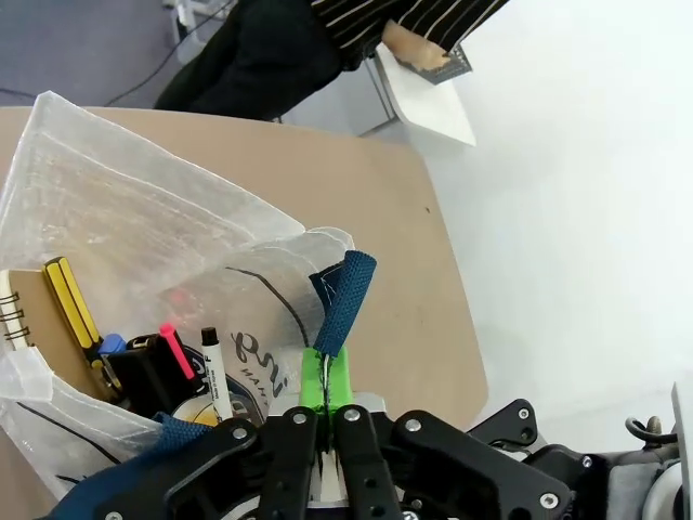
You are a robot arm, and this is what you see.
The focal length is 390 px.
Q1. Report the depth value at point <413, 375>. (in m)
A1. Approx. 0.606 m.

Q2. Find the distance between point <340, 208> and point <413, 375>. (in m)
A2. Approx. 0.286 m.

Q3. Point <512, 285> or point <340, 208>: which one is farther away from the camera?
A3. Point <512, 285>.

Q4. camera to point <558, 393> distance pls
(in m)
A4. Approx. 1.257 m.

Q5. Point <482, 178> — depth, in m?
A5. Approx. 1.373 m.

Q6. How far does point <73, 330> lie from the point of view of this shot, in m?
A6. Approx. 0.220 m.

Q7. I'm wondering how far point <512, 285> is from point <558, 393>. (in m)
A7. Approx. 0.449 m.

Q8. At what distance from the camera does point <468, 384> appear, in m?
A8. Approx. 0.759 m.

